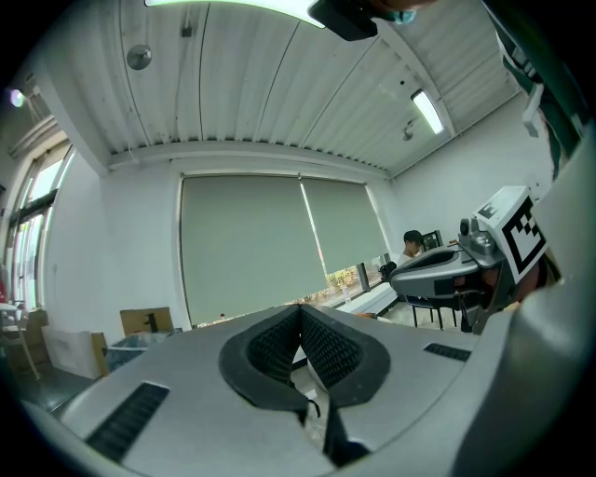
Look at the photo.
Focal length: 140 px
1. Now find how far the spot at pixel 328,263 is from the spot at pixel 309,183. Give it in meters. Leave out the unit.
1.54
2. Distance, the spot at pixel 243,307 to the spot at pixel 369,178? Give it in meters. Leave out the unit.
4.01
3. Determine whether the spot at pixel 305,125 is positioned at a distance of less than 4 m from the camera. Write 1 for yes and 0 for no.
1
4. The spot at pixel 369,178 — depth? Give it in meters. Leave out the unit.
3.44
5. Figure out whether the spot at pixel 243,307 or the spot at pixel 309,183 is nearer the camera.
spot at pixel 243,307
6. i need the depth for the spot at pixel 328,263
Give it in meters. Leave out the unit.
2.29
